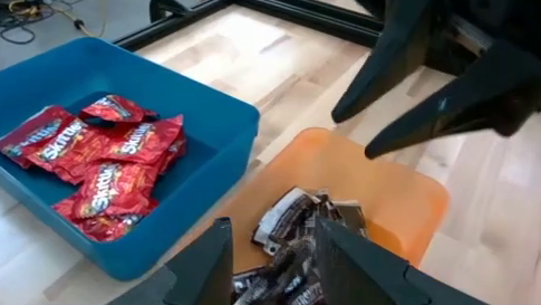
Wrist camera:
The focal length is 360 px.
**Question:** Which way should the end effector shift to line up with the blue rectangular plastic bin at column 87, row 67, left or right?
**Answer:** left

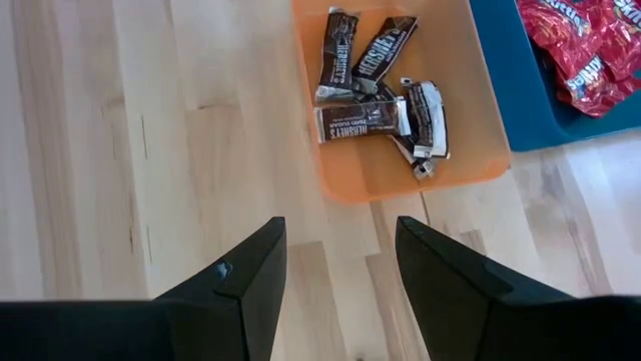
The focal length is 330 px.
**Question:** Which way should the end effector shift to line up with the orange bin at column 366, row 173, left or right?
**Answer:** right

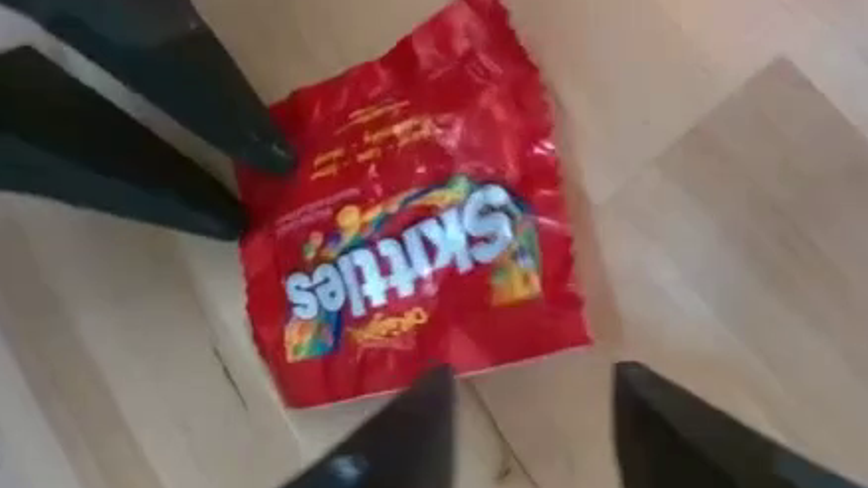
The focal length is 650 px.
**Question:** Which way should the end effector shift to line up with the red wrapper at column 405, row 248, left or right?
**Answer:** left

